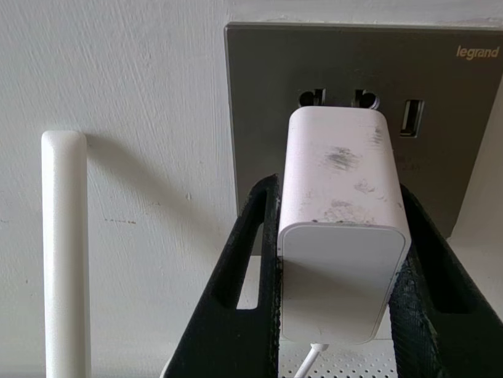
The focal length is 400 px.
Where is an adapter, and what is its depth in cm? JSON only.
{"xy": [340, 221], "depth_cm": 9.0}
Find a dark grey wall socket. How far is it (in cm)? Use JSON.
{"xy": [454, 140], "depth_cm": 13.9}
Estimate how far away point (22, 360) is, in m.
0.215
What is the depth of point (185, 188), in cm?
15.7
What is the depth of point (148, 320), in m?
0.200
